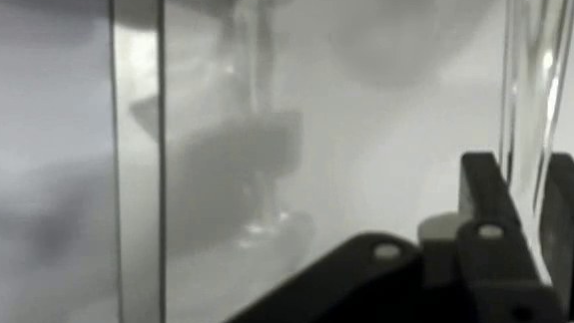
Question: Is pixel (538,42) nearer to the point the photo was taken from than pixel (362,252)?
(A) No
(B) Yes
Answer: A

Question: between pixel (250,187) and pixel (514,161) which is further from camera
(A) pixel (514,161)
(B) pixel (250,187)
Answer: A

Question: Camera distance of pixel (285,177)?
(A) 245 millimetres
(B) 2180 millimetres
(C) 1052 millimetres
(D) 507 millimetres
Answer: A

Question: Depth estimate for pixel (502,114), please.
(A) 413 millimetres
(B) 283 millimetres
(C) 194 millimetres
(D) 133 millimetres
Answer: B

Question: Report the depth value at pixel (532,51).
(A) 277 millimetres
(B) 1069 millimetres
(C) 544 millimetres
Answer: A

